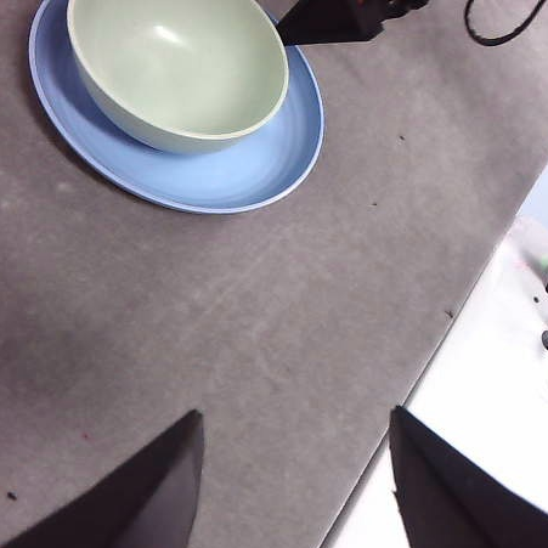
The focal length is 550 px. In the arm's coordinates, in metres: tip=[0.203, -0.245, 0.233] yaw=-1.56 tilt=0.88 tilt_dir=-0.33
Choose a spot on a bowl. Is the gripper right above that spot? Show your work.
Bowl: at (178, 67)
Spot straight below the gripper: (155, 507)
Error right in the image: about -0.019 m (measured parallel to the ground, though from here the point appears right of the landing spot)
Error up in the image: about 0.298 m
Image right, in the arm's axes = (cos(yaw), sin(yaw)) = (cos(-1.56), sin(-1.56)) = (0.011, -1.000)
Image up, in the arm's axes = (-sin(yaw), cos(yaw)) = (1.000, 0.011)
Move = error right * image right + error up * image up = -0.019 * (0.011, -1.000) + 0.298 * (1.000, 0.011) = (0.298, 0.022) m
Target = tip + move = (0.203, -0.245) + (0.298, 0.022) = (0.501, -0.223) m
Length of the move = sqrt(0.298^2 + 0.022^2) = 0.299 m
Lined up (within 0.02 m)? 0.299 >= 0.02, so no
